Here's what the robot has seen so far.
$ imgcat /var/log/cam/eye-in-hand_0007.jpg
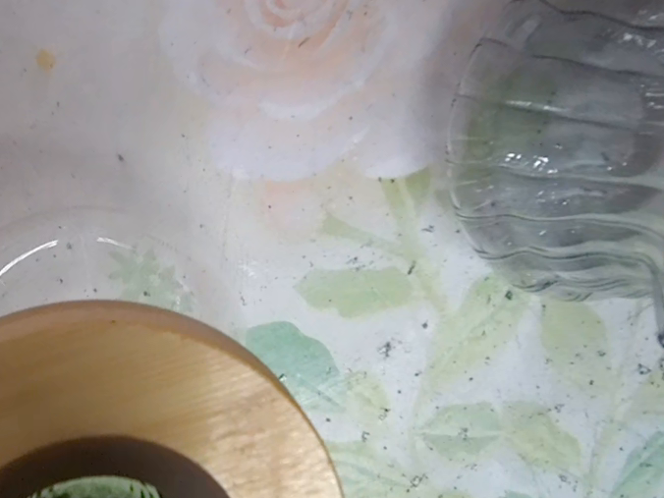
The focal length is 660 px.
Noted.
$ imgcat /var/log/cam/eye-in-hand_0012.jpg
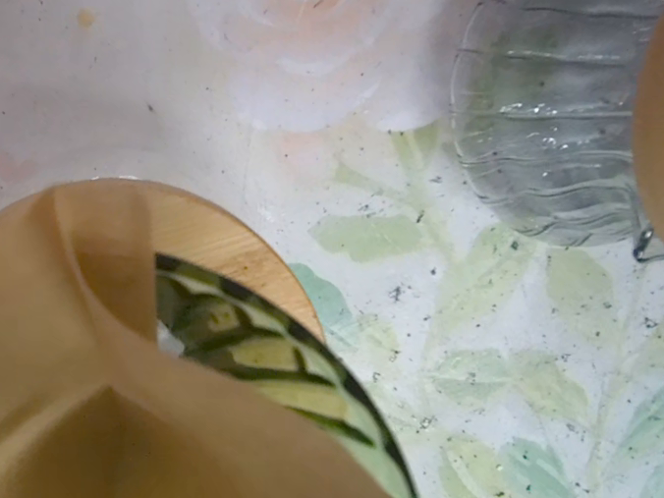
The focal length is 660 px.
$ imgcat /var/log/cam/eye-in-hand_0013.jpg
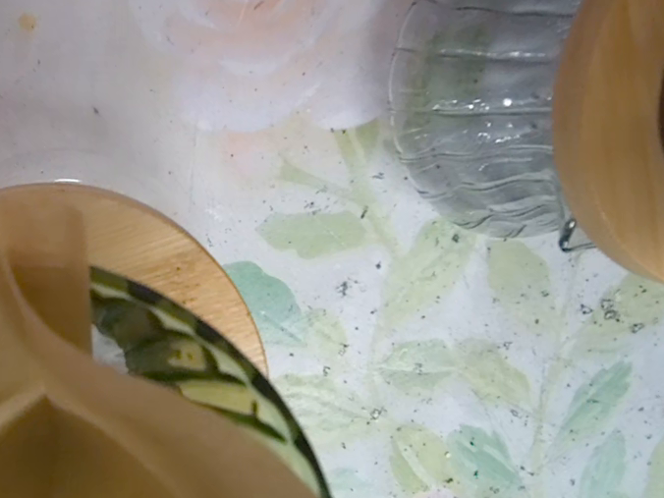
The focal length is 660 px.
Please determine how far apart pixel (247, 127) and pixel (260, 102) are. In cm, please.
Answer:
approximately 1.0 centimeters
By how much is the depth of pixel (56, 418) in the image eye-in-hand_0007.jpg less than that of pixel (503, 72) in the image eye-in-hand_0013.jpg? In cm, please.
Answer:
12.7 centimeters
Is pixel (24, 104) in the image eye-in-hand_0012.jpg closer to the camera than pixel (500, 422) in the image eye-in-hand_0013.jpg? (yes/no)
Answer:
yes
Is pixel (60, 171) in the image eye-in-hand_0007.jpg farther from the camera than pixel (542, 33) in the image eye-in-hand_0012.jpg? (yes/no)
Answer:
no
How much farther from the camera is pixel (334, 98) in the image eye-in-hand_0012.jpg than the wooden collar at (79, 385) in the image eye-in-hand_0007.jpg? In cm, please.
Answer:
16.2 centimeters
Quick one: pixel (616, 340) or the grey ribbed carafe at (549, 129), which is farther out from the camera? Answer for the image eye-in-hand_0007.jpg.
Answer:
pixel (616, 340)
